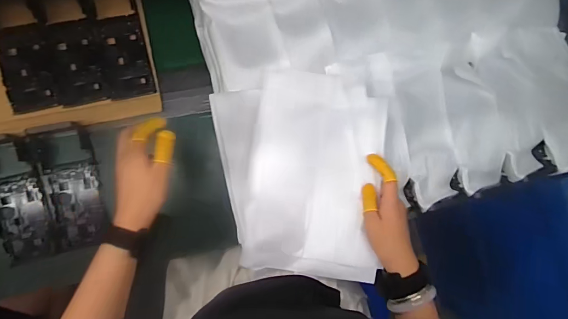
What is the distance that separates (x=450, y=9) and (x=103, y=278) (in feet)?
2.00

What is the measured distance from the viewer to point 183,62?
678mm

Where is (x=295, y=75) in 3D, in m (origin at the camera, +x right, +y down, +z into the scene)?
(0.018, -0.118, 0.496)

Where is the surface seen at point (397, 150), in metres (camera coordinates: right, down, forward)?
(0.179, -0.014, 0.533)

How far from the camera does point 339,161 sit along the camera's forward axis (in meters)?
0.51

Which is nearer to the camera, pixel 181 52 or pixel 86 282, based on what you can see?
pixel 86 282

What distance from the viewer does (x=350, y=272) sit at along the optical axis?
47.9 cm

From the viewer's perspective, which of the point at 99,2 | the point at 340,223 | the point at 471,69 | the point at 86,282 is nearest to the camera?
the point at 86,282

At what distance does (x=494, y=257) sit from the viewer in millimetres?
977

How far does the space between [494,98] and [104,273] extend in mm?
608

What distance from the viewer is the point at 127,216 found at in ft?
1.46

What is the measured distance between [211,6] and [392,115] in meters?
0.32

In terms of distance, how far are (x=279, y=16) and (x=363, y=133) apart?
218mm

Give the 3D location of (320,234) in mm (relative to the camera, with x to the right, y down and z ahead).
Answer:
(55, 108, 504)

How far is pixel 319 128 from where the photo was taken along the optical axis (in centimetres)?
50.9

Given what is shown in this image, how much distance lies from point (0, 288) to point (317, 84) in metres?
0.71

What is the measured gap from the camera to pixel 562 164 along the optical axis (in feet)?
1.77

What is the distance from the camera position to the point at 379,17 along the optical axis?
20.84 inches

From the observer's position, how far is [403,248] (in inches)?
17.08

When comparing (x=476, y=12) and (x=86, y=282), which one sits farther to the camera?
(x=476, y=12)

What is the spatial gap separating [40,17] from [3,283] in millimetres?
498

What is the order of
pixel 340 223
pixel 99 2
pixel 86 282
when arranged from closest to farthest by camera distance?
pixel 86 282
pixel 340 223
pixel 99 2

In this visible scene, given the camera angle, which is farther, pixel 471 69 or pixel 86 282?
pixel 471 69
